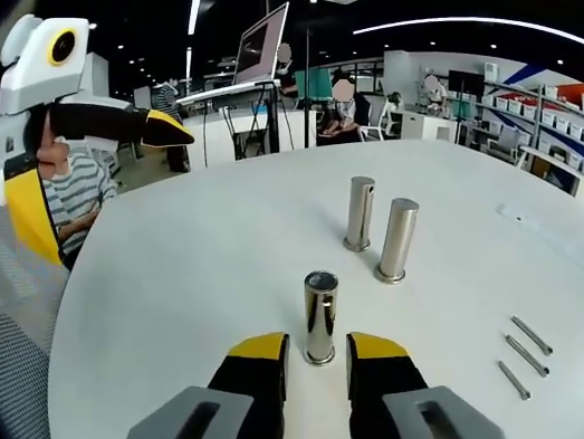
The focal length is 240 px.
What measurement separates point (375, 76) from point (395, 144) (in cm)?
568.3

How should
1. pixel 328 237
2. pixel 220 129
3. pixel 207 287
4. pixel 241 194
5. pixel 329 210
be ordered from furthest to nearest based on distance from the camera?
pixel 220 129
pixel 241 194
pixel 329 210
pixel 328 237
pixel 207 287

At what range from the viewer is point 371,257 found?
19.4cm

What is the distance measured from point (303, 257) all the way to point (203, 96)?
1.461 feet

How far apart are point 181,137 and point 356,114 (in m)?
2.280

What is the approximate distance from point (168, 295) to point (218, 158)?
190.9cm

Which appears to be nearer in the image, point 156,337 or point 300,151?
point 156,337

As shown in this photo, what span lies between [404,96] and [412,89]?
0.279m

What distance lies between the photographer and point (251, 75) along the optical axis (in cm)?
60.3

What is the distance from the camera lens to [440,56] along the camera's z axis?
3661 millimetres

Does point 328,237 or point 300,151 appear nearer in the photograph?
point 328,237

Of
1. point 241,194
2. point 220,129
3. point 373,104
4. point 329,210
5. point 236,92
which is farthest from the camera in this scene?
point 373,104

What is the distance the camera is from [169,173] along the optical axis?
118.81 inches

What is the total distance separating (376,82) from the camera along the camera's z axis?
490.4 cm

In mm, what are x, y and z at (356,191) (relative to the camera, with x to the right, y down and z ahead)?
(51, -22, 182)

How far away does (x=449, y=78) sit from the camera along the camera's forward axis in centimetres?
253.6

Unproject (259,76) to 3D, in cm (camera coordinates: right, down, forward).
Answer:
(-9.2, -39.0, 55.6)

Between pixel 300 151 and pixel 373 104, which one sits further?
pixel 373 104

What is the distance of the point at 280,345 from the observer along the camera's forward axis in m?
0.090

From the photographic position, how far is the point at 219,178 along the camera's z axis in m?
0.399

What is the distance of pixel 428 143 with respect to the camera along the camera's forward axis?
702 millimetres

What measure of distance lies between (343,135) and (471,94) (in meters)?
2.333

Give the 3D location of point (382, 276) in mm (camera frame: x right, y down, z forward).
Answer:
(69, 43, 167)
